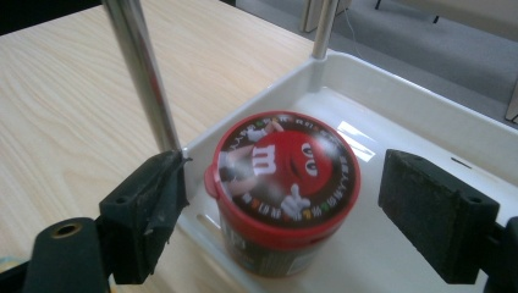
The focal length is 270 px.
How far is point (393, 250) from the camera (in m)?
0.181
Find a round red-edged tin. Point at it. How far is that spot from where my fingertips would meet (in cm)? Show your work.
Where the fingertips would meet: at (279, 161), depth ≈ 11.2 cm
Round red-edged tin: at (282, 172), depth ≈ 11.1 cm
Forward = object depth − fingertip depth = 11.1 − 11.2 = -0.1 cm
Right of the fingertips ≈ 0.1 cm
Down from the fingertips ≈ 0.5 cm
Distance = √(forward² + right² + down²) = √((-0.1)² + 0.1² + 0.5²) = 0.5 cm
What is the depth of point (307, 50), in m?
0.376
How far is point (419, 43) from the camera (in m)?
1.517
